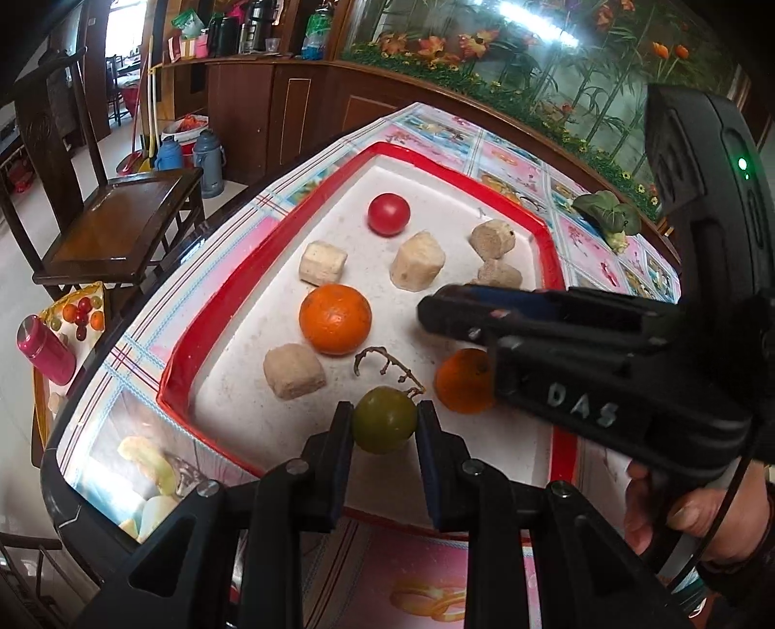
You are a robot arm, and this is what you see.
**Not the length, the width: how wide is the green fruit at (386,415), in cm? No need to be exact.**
3 cm

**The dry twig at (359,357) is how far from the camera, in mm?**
146 mm

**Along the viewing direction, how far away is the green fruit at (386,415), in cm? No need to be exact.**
11 cm

